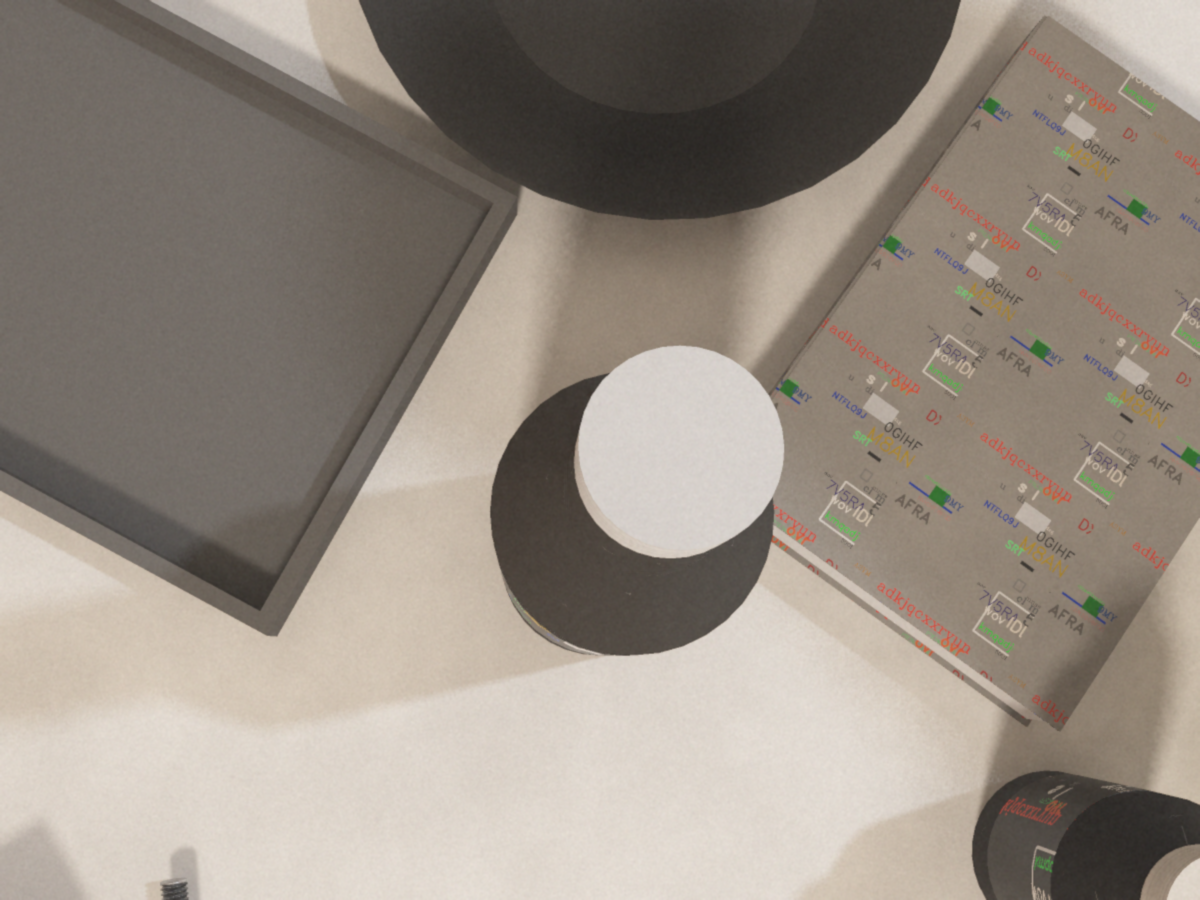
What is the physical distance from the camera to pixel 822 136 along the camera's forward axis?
43.7 centimetres

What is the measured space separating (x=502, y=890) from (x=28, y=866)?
0.14m

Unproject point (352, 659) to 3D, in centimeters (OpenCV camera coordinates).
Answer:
(-7.4, 6.3, 42.5)

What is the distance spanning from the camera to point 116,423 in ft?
1.41

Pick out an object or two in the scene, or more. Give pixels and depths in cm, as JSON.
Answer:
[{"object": "book", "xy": [1013, 386], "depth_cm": 41.9}]

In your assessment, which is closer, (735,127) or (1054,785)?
(1054,785)

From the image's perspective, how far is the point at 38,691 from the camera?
1.374 feet

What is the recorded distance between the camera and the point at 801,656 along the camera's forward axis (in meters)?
0.43

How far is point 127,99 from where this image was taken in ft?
1.45

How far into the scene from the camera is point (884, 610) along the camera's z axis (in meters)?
0.43

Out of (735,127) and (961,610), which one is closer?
(961,610)

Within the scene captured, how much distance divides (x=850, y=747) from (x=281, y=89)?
26.5 centimetres

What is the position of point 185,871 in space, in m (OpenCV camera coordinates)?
(-0.121, 0.123, 0.414)

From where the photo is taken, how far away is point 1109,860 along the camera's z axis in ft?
1.13

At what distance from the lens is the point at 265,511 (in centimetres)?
42.7

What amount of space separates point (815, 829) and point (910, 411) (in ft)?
0.42

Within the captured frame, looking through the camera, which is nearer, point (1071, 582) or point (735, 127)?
point (1071, 582)

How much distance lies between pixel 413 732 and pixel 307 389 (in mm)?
109
